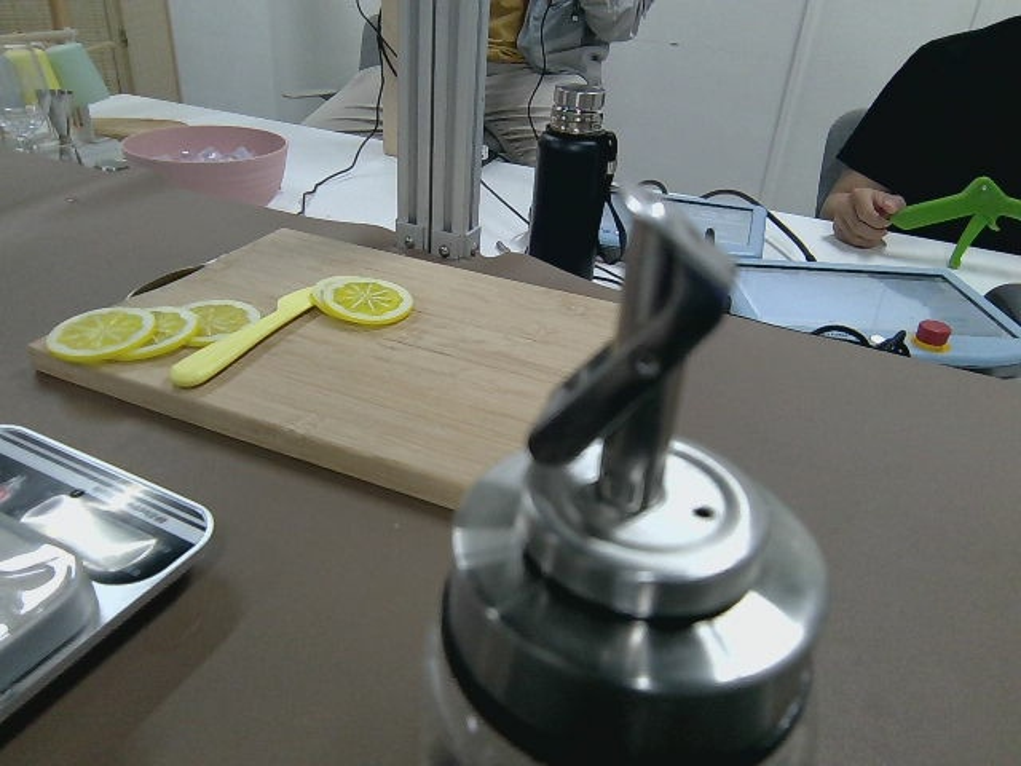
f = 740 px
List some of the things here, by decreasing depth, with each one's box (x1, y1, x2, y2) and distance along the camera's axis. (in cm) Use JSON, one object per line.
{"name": "wooden cutting board", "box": [93, 118, 185, 139], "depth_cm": 131.0}
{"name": "metal jigger", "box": [48, 89, 81, 164], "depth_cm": 104.6}
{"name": "clear glass cup", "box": [0, 43, 51, 152], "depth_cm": 102.3}
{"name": "pink bowl", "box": [123, 126, 287, 206], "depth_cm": 90.7}
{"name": "red emergency stop button", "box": [916, 319, 952, 349], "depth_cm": 69.7}
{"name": "black bottle", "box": [528, 85, 617, 279], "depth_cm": 69.2}
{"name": "yellow lemon slice", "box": [313, 276, 413, 326], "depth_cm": 48.1}
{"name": "yellow lemon slice", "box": [182, 300, 260, 346], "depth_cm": 45.8}
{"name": "yellow lemon slice", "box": [116, 306, 198, 361], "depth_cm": 43.6}
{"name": "yellow lemon slice", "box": [45, 306, 156, 364], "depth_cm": 42.2}
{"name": "yellow knife", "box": [171, 287, 314, 388], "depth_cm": 40.0}
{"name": "wooden cutting board", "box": [30, 230, 617, 507], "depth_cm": 39.8}
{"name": "silver metal tray", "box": [0, 424, 214, 721], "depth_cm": 28.7}
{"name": "metal pour spout bottle", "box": [423, 195, 826, 766], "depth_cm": 8.7}

